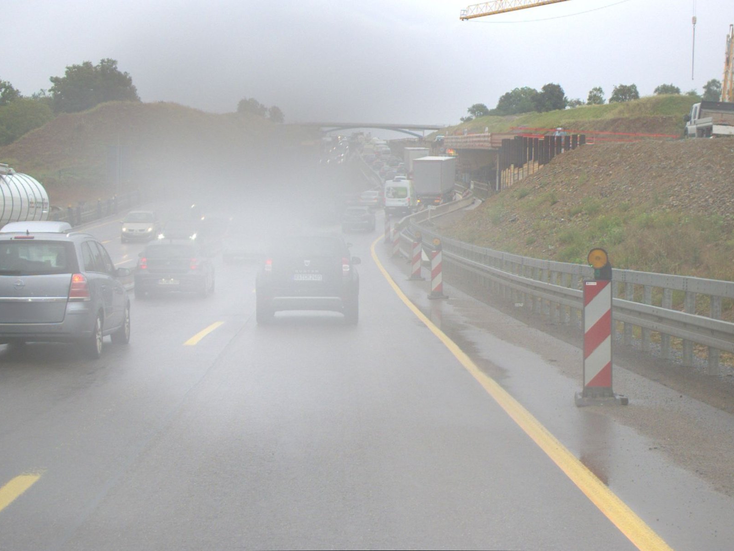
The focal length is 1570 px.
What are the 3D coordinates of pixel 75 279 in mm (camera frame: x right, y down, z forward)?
(-3484, 52, 18848)

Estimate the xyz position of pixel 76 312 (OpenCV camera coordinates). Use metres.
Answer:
(-3.46, 0.44, 18.76)

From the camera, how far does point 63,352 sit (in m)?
18.9

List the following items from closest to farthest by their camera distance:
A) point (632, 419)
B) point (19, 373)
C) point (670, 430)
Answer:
point (670, 430) < point (632, 419) < point (19, 373)

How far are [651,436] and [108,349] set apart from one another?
8891 mm

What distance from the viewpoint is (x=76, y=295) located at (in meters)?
18.7

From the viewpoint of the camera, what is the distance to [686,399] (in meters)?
14.9

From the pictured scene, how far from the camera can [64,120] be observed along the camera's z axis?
18.9 metres

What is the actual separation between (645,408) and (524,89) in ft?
10.6

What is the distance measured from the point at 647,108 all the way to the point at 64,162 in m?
7.44

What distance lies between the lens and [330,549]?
26.3 ft

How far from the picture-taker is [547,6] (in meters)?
14.7

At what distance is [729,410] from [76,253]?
26.9 feet

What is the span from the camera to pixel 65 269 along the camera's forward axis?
739 inches

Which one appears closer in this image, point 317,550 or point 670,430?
point 317,550

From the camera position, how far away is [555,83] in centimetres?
1496

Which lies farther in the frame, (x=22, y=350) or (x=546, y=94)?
(x=22, y=350)

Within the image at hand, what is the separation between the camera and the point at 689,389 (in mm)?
17048

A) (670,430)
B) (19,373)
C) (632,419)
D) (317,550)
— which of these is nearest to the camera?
(317,550)

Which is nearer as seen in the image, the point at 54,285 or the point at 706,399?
the point at 706,399

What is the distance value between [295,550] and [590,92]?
315 inches

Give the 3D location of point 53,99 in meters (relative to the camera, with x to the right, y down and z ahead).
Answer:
(-3.74, -2.09, 18.79)

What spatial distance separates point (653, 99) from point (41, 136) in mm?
7648
